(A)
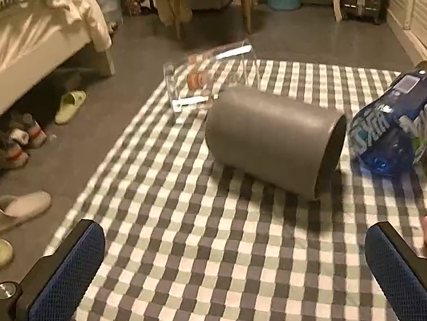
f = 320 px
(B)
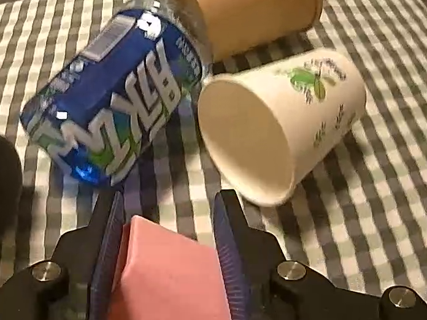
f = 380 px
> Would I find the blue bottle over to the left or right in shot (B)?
Left
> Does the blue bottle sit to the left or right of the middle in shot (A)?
Right
